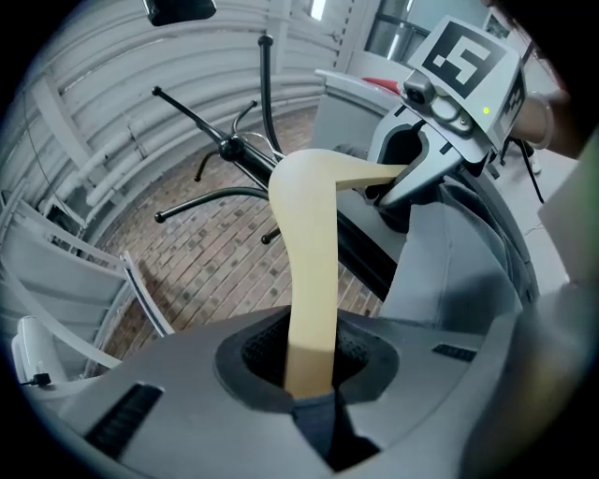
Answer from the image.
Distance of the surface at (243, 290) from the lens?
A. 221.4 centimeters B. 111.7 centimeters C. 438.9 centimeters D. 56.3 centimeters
D.
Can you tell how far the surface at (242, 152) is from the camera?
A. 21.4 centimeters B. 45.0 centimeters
A.
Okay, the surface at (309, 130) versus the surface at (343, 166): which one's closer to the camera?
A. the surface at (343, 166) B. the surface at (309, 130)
A.
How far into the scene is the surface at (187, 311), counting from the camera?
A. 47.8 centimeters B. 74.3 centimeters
A.
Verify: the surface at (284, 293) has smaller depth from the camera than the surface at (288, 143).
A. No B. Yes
B.
